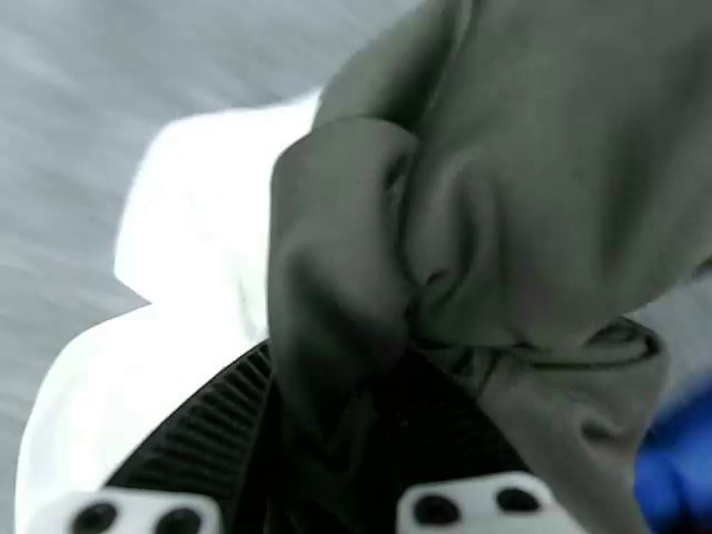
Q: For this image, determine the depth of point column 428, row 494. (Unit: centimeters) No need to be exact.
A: Roughly 7 centimeters.
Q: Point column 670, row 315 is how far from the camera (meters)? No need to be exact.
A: Roughly 0.16 meters.
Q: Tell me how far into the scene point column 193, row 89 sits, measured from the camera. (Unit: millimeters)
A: Roughly 124 millimeters.
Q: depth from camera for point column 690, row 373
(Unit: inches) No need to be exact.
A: Roughly 6 inches.
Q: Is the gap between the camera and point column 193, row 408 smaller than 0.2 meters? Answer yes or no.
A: Yes.
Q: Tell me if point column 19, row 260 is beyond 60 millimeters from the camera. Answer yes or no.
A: Yes.
